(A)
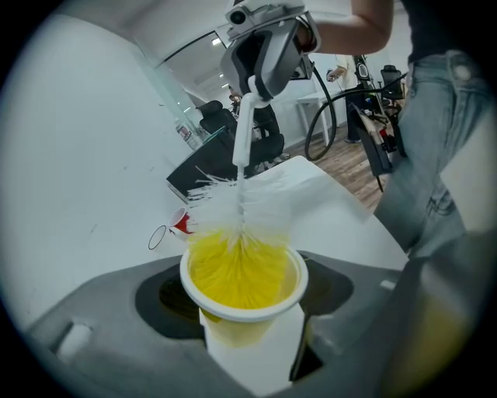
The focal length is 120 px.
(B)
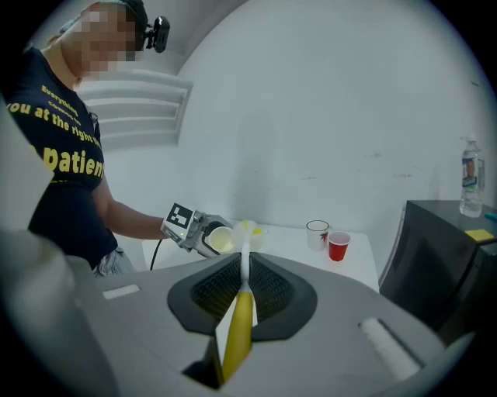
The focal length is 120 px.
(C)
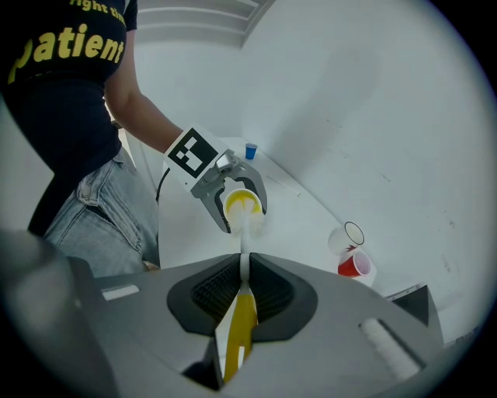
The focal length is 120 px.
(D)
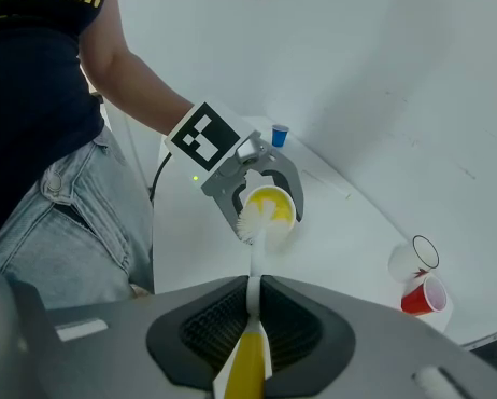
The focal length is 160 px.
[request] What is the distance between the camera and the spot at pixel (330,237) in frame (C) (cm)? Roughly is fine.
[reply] 35 cm
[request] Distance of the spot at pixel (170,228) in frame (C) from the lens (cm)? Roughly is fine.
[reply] 29 cm
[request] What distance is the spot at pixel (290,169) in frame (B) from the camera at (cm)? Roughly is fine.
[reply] 52 cm
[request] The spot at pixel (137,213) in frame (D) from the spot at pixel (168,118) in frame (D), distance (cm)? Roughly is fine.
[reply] 17 cm
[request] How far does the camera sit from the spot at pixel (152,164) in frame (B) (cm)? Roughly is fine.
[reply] 102 cm
